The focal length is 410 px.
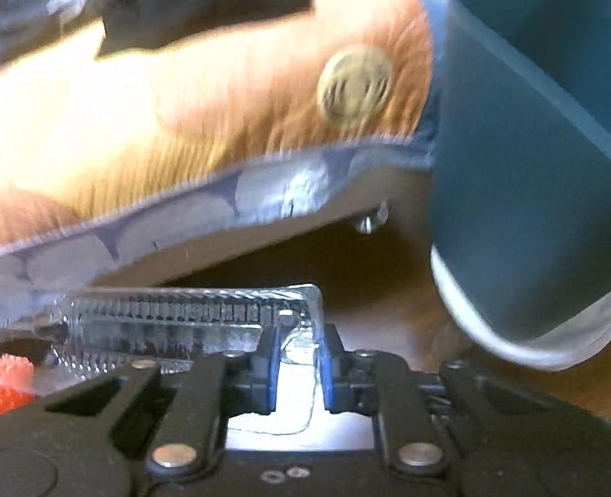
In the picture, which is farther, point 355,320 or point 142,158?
point 355,320

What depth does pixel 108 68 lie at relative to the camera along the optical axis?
1.079 ft

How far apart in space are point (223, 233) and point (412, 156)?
0.205 m

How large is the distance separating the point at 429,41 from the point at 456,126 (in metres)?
0.106

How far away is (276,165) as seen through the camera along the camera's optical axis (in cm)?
34.8

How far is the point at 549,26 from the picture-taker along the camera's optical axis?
0.953 ft

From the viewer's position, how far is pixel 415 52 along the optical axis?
32.4cm

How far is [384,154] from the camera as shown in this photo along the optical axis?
388 millimetres

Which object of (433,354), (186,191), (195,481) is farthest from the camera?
(433,354)

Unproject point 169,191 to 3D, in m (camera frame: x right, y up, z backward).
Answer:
(-0.114, 0.047, -0.331)

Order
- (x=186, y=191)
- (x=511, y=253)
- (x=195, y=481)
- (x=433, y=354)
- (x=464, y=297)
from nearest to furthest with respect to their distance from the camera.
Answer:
(x=195, y=481), (x=511, y=253), (x=186, y=191), (x=464, y=297), (x=433, y=354)

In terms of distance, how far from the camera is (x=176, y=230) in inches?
14.84

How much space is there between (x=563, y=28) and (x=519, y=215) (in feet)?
0.692

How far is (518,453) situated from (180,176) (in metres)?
0.319

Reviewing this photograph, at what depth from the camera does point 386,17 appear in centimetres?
31.1

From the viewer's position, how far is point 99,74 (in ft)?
1.074

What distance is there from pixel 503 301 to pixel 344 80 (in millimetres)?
235

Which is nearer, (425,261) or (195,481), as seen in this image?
(195,481)

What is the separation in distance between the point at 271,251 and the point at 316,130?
0.357m

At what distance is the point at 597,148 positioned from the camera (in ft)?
0.502

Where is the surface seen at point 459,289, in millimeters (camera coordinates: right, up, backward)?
(162, -43, -416)

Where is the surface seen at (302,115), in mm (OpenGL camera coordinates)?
(-2, 106, -322)

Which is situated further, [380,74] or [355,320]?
[355,320]
